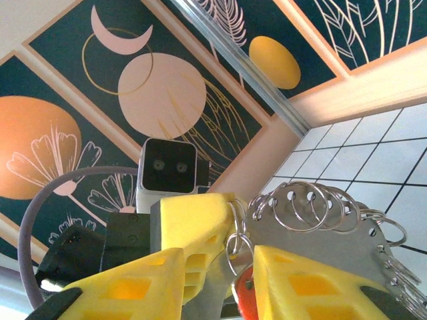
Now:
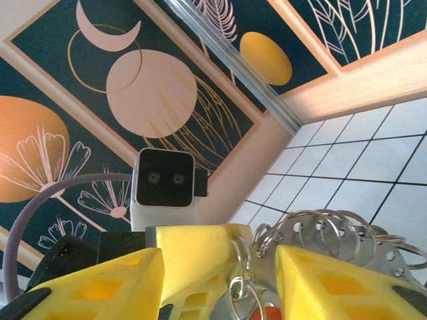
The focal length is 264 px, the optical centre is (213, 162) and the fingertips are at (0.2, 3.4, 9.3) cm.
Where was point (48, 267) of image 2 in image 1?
[57, 252]
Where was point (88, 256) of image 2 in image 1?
[96, 245]
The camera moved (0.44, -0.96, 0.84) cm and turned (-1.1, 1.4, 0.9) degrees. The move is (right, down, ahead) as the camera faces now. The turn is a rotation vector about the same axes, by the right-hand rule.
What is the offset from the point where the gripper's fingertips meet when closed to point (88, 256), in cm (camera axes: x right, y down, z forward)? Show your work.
Match in image 1: (96, 245)
Lens distortion: small
With the camera's turn undone = (96, 245) rotated by (1.1, -1.4, -0.9) degrees = (90, 242)
Shift in y = 242 - 256 = -14 px
Pixels from centre = 242 - 162 = 80 px
Depth = (focal length * move down - pixels from centre * move ahead) / shift = (264 * (-0.96) - 80 * 0.84) / (-14) = (-253.44 - 67.2) / (-14) = -320.64 / (-14) = 22.9 cm
Right of the camera = (x - centre x) * depth / focal length = (88 - 213) * 22.9 / 264 = -10.8 cm
Down from the camera = (y - centre y) * depth / focal length = (256 - 162) * 22.9 / 264 = 8.2 cm
From the fingertips = (right, down, depth) - fingertips = (-10.8, 8.2, 22.9) - (0.2, 3.4, 9.3) = (-11.0, 4.8, 13.6) cm
Would the fingertips close on that exact spot? no
